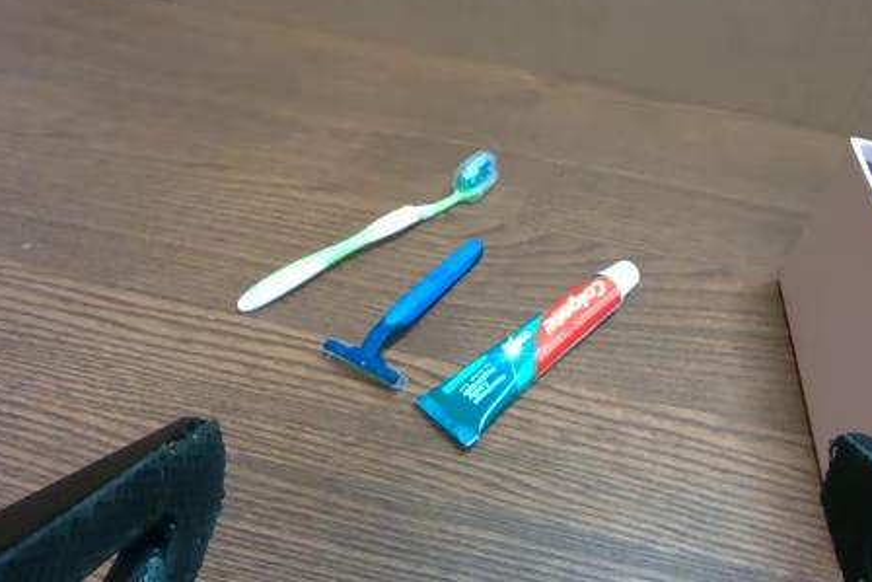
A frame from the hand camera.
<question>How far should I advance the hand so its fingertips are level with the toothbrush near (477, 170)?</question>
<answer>323 mm.</answer>
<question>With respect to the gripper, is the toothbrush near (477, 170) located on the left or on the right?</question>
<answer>Left, no doubt.</answer>
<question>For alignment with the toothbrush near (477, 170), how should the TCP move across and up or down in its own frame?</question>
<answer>The gripper should go 29 mm to the left and 74 mm down.</answer>
